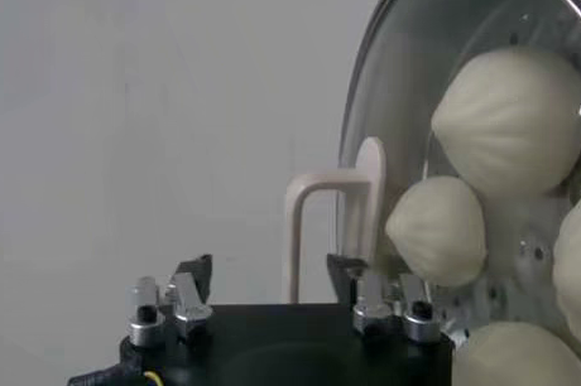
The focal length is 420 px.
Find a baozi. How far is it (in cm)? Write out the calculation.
Location: (508, 124)
Opposite edges: (509, 48), (509, 196)
Apparent span = 196 − 48 = 148 px
True span ≈ 7.1 cm
Depth = focal length × true span / apparent span = 420 × 7.1 / 148 = 20.1 cm
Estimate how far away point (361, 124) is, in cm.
31.6
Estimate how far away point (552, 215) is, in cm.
20.9
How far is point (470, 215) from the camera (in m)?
0.26
